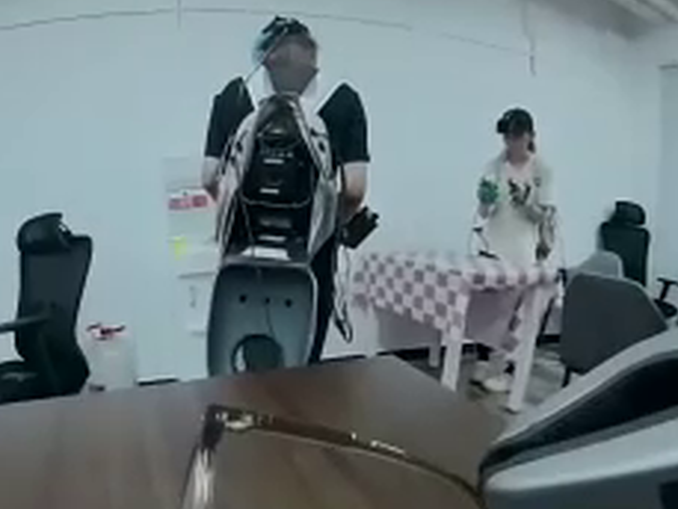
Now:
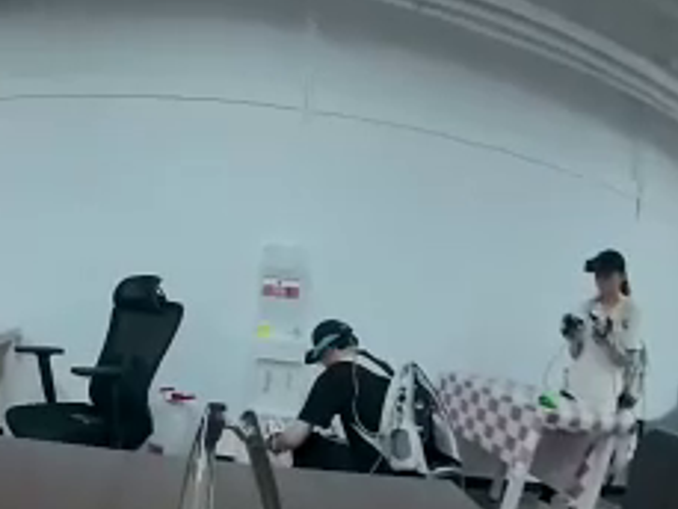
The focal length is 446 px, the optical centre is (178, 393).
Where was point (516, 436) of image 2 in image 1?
[446, 302]
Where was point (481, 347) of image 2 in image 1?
[396, 220]
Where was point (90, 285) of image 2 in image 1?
out of view
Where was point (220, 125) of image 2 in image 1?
[91, 43]
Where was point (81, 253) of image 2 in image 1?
out of view
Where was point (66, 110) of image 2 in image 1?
out of view
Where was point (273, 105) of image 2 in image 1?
[144, 11]
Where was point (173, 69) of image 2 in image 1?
out of view
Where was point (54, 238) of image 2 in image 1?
out of view
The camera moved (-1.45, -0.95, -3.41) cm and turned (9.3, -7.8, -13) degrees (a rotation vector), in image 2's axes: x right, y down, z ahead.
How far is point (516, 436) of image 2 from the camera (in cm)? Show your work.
Match in image 1: (446, 302)
Lens distortion: too large to triangulate
Estimated depth ≈ 169.0 cm
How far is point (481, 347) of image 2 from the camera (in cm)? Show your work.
Match in image 1: (396, 220)
Lens distortion: too large to triangulate
Estimated depth ≈ 238.8 cm
